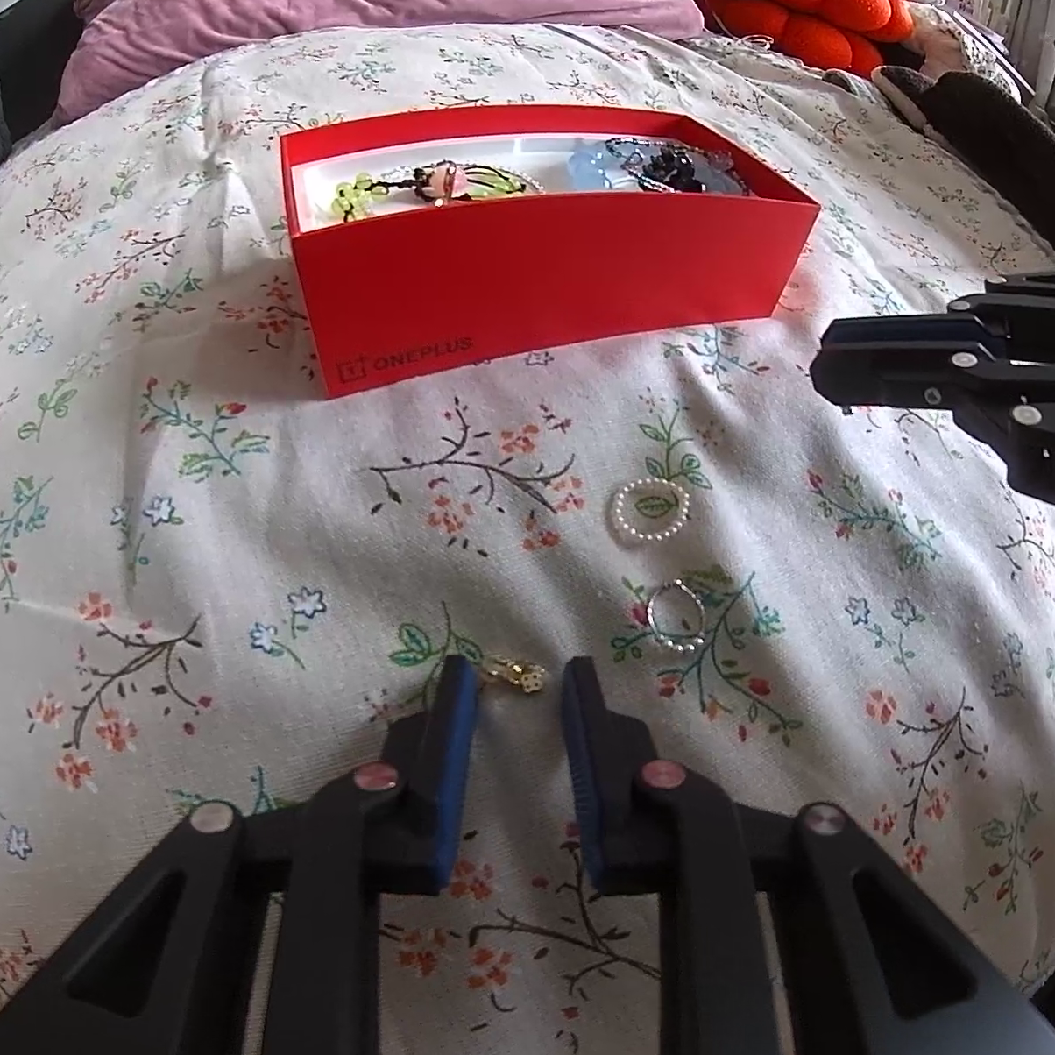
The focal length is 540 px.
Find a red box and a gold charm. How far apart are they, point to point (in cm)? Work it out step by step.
Red box: at (423, 291), depth ~ 13.2 cm
Gold charm: at (520, 675), depth ~ 11.8 cm
Gap across the image ~ 10.0 cm
Depth gap = 13.2 - 11.8 = 1.4 cm
Total distance = sqrt(gap across the image**2 + depth gap**2) = sqrt(10.0**2 + 1.4**2) = 10.1 cm
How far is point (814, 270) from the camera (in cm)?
21.0
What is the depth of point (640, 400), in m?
0.158
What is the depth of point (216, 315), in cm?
16.2
